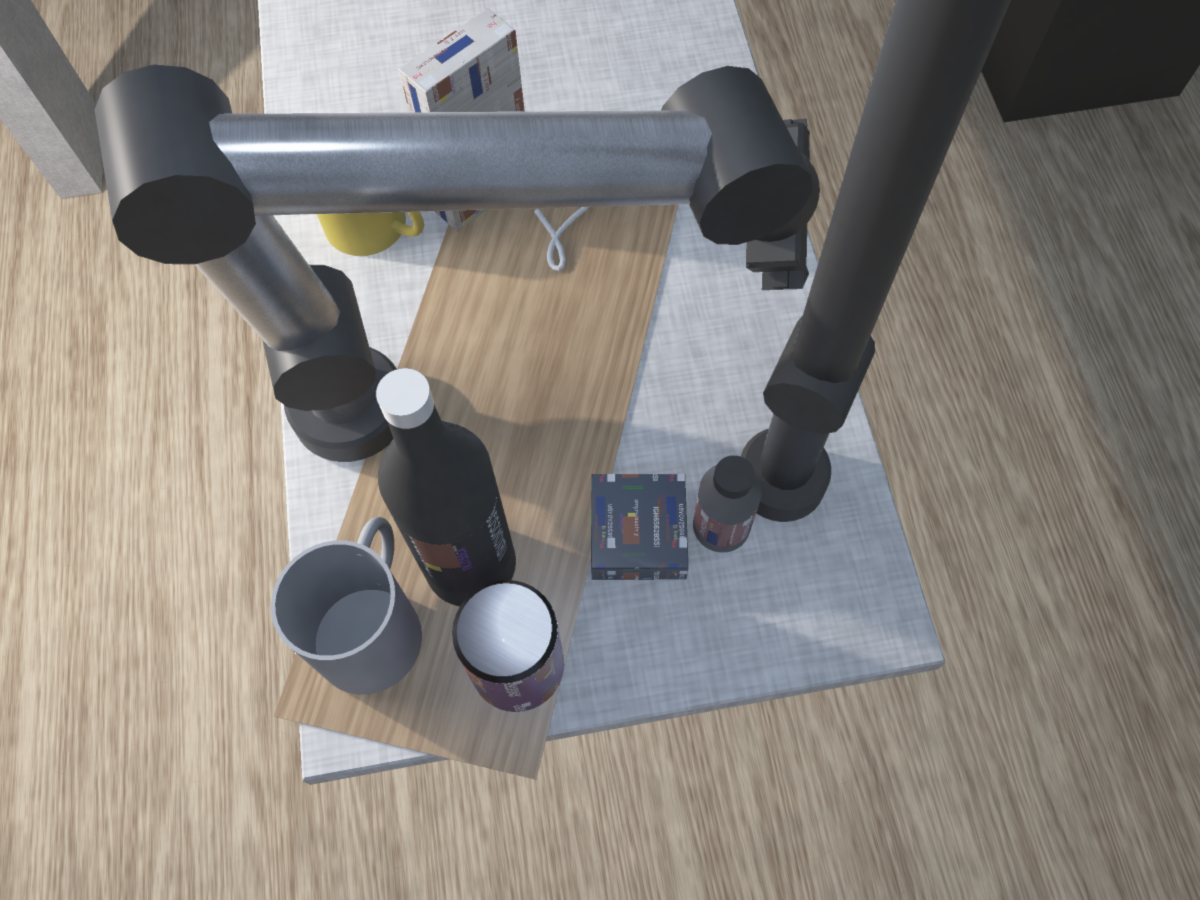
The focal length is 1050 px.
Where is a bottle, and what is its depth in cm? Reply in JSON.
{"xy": [441, 492], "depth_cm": 66.8}
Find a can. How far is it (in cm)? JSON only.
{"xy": [509, 645], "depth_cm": 73.0}
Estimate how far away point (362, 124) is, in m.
0.622
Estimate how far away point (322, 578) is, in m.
0.804
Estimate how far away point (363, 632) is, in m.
0.844
